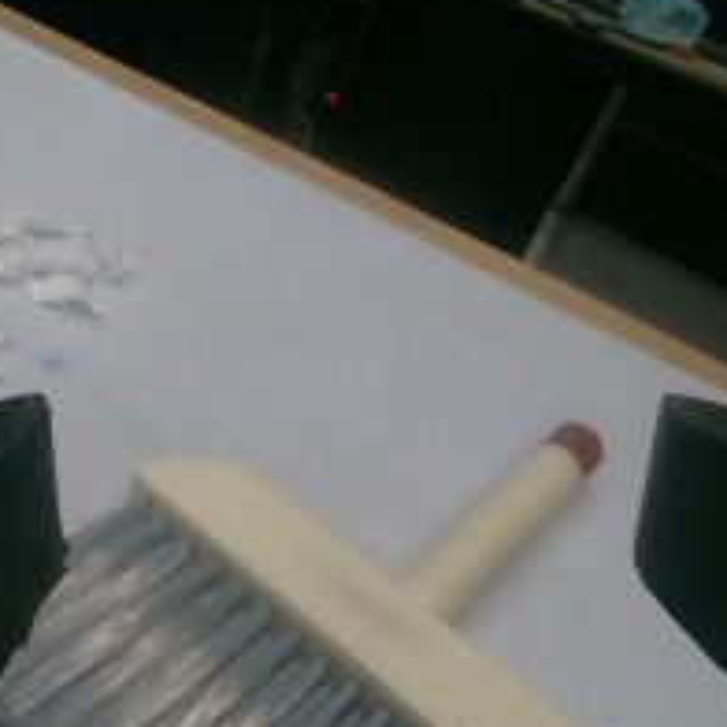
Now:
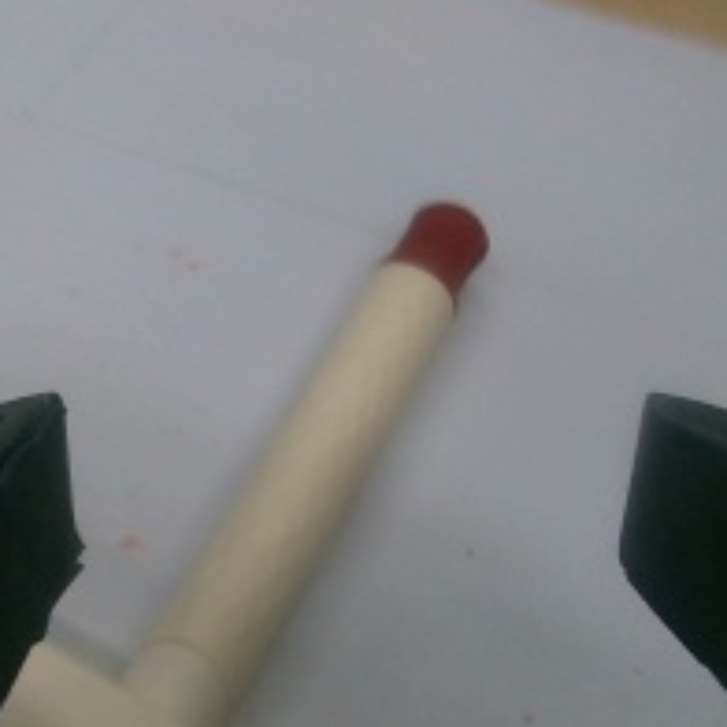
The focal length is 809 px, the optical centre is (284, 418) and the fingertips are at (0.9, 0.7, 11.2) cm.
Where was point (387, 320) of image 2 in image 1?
[541, 472]
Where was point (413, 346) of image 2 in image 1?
[557, 492]
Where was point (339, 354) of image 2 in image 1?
[509, 483]
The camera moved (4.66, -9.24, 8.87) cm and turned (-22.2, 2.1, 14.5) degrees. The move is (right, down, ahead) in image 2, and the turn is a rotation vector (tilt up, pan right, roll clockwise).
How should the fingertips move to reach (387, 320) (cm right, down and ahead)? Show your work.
Match in image 1: (541, 472)
Lens distortion: small
With the camera's turn undone = (541, 472) rotated by (22.2, -2.1, -14.5) degrees = (489, 85)
Disparity in y = 85 - 320 = -235 px
Pixels from centre = 85 - 418 = -333 px
Depth = (focal length * move down - pixels from centre * move ahead) / disparity = (809 * (-9.24) - (-333) * 8.87) / (-235) = (-7475.16 - (-2953.71)) / (-235) = -4521.45 / (-235) = 19.2 cm
Right of the camera = (x - centre x) * depth / focal length = (387 - 284) * 19.2 / 809 = 2.4 cm
Down from the camera = (y - centre y) * depth / focal length = (320 - 418) * 19.2 / 809 = -2.3 cm
From the fingertips = (right, down, depth) - fingertips = (2.4, -2.3, 19.2) - (0.9, 0.7, 11.2) = (1.5, -3.0, 8.0) cm
Between the fingers? no
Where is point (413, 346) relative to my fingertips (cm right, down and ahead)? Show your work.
Match in image 1: (557, 492)
Lens distortion: small
With the camera's turn undone = (557, 492) rotated by (22.2, -2.1, -14.5) degrees = (508, 103)
Disparity in y = 103 - 346 = -243 px
Pixels from centre = 103 - 418 = -315 px
Depth = (focal length * move down - pixels from centre * move ahead) / disparity = (809 * (-9.24) - (-315) * 8.87) / (-243) = (-7475.16 - (-2794.05)) / (-243) = -4681.11 / (-243) = 19.3 cm
Right of the camera = (x - centre x) * depth / focal length = (413 - 284) * 19.3 / 809 = 3.1 cm
Down from the camera = (y - centre y) * depth / focal length = (346 - 418) * 19.3 / 809 = -1.7 cm
From the fingertips = (right, down, depth) - fingertips = (3.1, -1.7, 19.3) - (0.9, 0.7, 11.2) = (2.2, -2.4, 8.1) cm
Between the fingers? no
